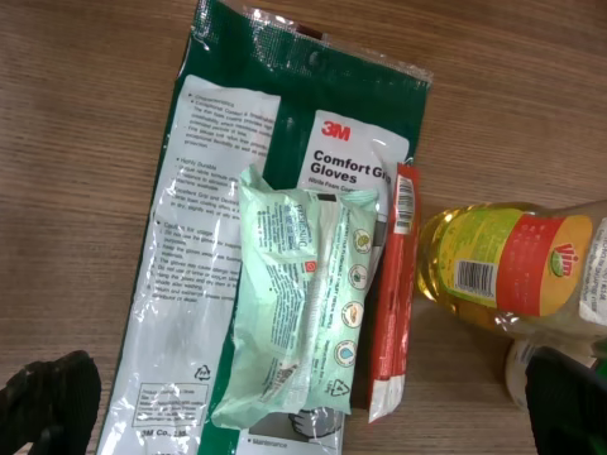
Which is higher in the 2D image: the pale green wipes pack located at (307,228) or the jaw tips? The pale green wipes pack located at (307,228) is higher in the 2D image.
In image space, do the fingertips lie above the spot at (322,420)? Yes.
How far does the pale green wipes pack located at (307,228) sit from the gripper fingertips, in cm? About 10 cm from the pale green wipes pack located at (307,228).
